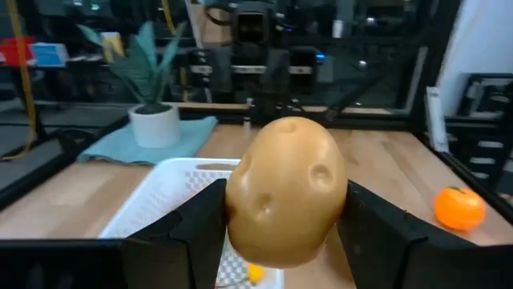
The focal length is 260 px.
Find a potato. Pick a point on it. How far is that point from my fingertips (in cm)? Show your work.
Where the fingertips would meet: pixel (283, 192), depth ~ 11.0 cm
Potato: pixel (286, 190), depth ~ 8.1 cm
Ahead = object depth - fingertip depth = 8.1 - 11.0 = -2.9 cm
Right of the fingertips ~ -0.1 cm
Down from the fingertips ~ -0.5 cm
Straight-line distance = sqrt(ahead**2 + right**2 + down**2) = sqrt((-2.9)**2 + (-0.1)**2 + (-0.5)**2) = 2.9 cm
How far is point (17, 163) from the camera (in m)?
2.025
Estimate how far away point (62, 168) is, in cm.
46.3
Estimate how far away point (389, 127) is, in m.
0.637
